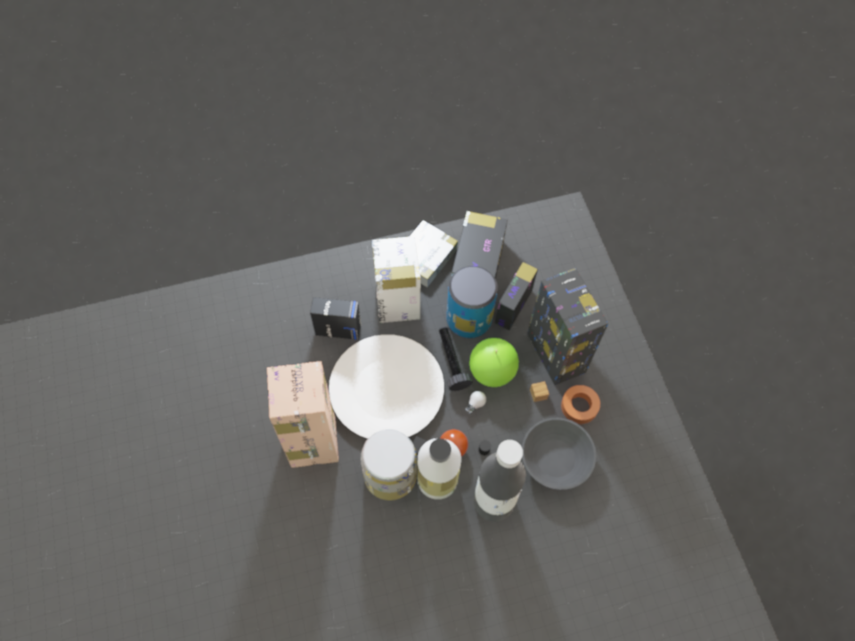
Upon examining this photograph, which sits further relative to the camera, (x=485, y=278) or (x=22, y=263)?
(x=22, y=263)

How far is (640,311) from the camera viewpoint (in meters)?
2.302

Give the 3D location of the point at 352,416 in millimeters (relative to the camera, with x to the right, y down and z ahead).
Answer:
(-114, 145, 1269)

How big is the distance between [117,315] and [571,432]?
2.446 ft

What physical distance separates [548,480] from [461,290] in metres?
0.308

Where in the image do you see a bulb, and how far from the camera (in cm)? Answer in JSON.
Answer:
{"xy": [476, 401], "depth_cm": 127.3}

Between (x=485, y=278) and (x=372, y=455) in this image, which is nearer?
(x=372, y=455)

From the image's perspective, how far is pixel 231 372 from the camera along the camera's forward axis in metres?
1.312

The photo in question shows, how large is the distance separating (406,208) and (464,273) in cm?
120.7

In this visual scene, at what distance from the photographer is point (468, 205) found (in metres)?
2.454

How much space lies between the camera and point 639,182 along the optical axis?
2.499 metres

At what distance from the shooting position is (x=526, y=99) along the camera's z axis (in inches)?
103.87

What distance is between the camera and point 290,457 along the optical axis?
1.201 meters

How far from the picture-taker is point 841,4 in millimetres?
2844

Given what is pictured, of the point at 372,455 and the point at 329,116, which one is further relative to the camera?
the point at 329,116

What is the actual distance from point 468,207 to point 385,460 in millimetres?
1419

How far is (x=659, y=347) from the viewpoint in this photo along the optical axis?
2253 mm

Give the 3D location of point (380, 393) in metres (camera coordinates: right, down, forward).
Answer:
(-0.072, 0.112, 1.295)
